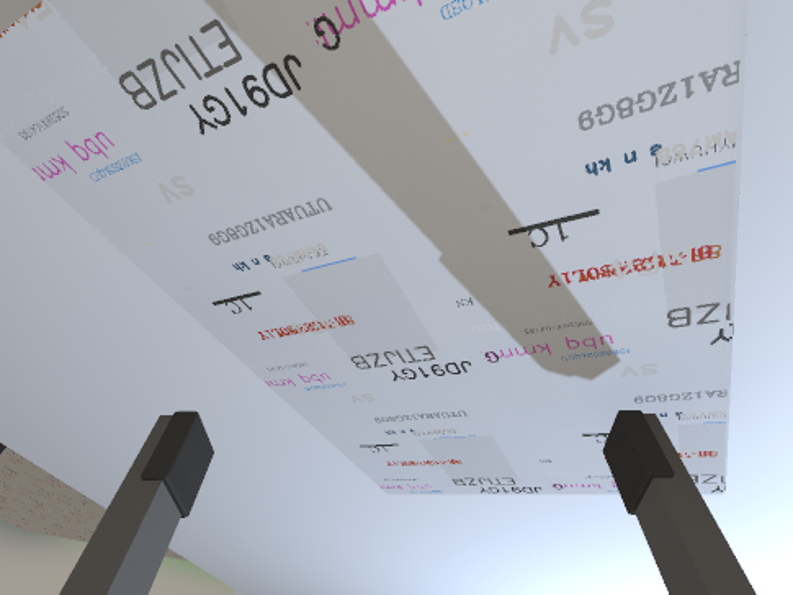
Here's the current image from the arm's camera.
Is the point at <82, 321> still farther away than 10 cm along the line the tool tip is pointing? Reply YES or NO. Answer: NO
Is the point at <425, 327> still farther away than 2.6 cm along the line the tool tip is pointing? Reply YES or NO. Answer: NO
Is the point at <512, 559> still farther away than 3.9 cm along the line the tool tip is pointing? Reply YES or NO. Answer: YES
The book: how far in front of the fingers, along the direction the hand points (centimeters)? Answer: 0.7 cm
Is the gripper's aim off the book by no more than 3 cm? Reply YES or NO. Answer: NO
